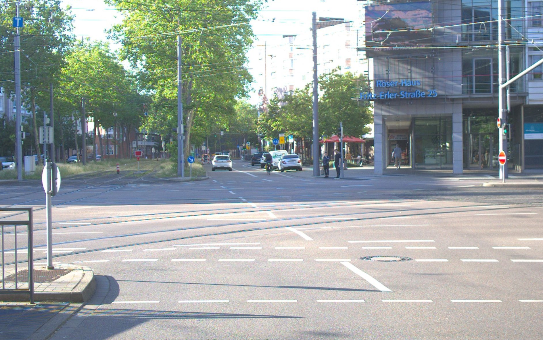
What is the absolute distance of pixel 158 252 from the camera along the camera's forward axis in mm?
15681

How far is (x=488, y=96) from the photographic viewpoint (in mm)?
62020

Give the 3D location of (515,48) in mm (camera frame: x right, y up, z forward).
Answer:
(14289, 7083, 57760)

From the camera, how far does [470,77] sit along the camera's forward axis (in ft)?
205

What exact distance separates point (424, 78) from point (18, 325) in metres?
56.7

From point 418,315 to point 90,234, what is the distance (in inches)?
443

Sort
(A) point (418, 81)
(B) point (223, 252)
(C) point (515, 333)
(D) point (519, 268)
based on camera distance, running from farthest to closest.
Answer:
(A) point (418, 81), (B) point (223, 252), (D) point (519, 268), (C) point (515, 333)

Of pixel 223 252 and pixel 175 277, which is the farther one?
pixel 223 252

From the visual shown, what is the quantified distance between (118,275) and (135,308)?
2.77 metres

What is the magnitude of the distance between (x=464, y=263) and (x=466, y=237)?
403 centimetres

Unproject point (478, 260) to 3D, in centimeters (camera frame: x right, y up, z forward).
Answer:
(301, -131, 1433)

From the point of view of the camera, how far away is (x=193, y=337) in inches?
329

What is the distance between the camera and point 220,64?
255 ft

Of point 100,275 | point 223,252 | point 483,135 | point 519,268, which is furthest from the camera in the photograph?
point 483,135

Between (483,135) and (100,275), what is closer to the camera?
(100,275)

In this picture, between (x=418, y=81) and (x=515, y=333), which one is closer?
(x=515, y=333)

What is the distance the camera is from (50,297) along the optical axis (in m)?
10.1

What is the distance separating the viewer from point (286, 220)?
22903 mm

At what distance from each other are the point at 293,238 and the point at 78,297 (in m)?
8.10

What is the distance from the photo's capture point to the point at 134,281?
1201 centimetres

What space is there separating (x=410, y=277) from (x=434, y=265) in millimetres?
1446

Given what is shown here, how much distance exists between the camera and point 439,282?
473 inches

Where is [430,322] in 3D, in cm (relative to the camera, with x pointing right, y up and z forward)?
(146, -139, 906)
